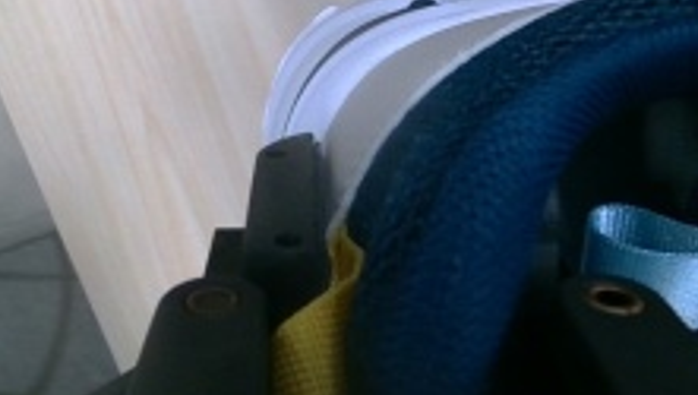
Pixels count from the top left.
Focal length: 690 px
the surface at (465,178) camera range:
7.8cm
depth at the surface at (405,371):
7.4cm
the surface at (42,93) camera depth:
35.3cm
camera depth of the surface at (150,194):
37.6cm
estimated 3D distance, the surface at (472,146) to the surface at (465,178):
0.4cm
